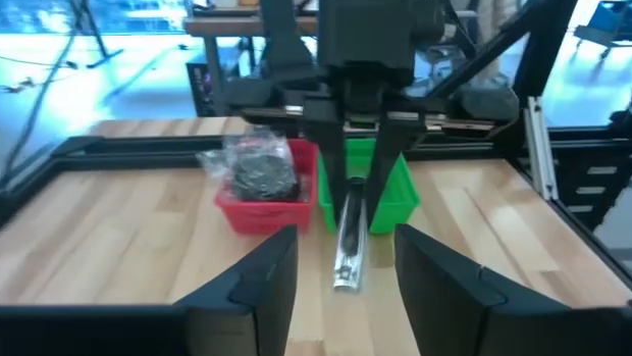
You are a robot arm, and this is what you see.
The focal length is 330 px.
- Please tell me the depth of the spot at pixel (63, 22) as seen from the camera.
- About 3985 mm.
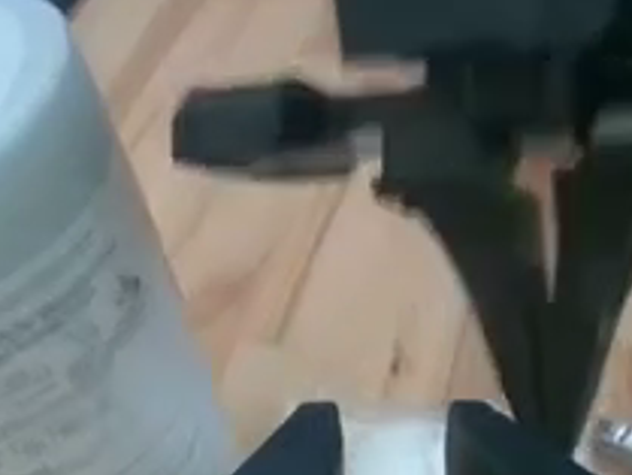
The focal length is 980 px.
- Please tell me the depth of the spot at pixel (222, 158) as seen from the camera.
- About 243 mm.
